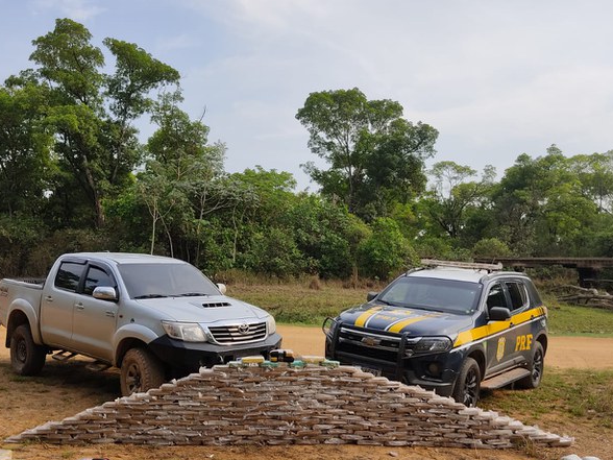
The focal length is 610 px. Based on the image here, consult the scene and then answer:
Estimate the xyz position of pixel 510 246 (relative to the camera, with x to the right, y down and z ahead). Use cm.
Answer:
(1317, 110, 4016)

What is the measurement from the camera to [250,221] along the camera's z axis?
2857cm

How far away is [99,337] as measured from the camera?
302 inches

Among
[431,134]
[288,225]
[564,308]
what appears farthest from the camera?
[431,134]

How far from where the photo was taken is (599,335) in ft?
57.8

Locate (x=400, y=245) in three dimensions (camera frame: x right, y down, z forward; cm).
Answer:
(446, 75, 2917)

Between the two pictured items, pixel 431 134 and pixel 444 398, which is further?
pixel 431 134

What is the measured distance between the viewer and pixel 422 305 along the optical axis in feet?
27.7

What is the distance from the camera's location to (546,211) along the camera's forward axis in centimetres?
4240

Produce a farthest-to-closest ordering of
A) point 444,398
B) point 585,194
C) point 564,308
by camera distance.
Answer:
1. point 585,194
2. point 564,308
3. point 444,398

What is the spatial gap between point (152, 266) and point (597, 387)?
23.1 feet

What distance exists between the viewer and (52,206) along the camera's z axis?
34.2 m

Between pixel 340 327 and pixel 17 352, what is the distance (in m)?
5.13

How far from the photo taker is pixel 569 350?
45.8ft

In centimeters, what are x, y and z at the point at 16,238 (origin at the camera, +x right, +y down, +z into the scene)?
(-1408, 40, 2891)

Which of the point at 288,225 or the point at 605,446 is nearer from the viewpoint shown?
the point at 605,446

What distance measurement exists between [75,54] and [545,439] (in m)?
32.9

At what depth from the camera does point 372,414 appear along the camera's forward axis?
608cm

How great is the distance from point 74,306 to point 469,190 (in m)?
43.9

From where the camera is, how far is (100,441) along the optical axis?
18.9ft

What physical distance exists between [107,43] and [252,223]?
13856 mm

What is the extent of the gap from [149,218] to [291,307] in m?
10.7
